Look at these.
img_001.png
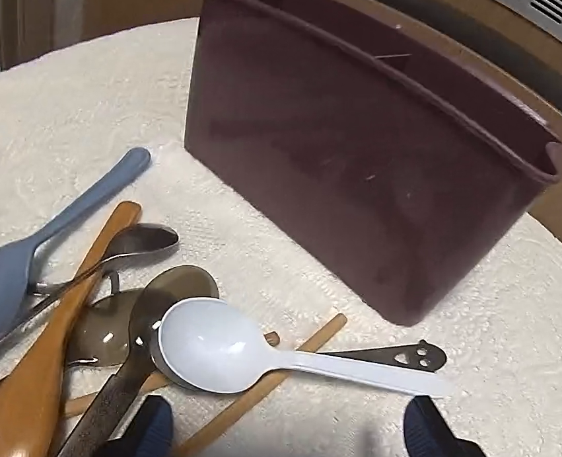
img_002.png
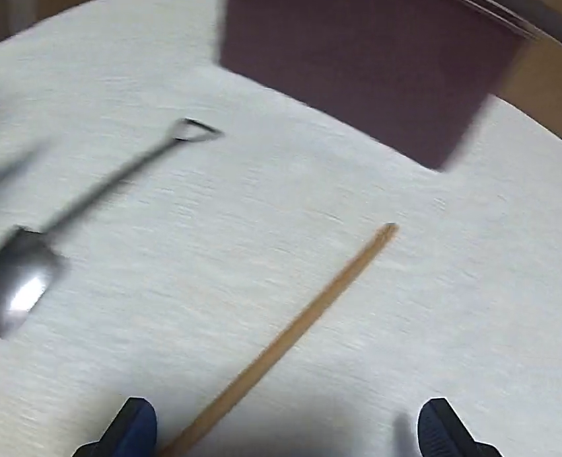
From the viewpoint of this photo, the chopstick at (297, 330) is 14 centimeters away.
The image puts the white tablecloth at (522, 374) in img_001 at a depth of 19 centimeters.
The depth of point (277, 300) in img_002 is 15 centimeters.
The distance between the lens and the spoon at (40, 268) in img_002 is 14 centimeters.
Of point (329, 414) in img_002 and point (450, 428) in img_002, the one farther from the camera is point (329, 414) in img_002.
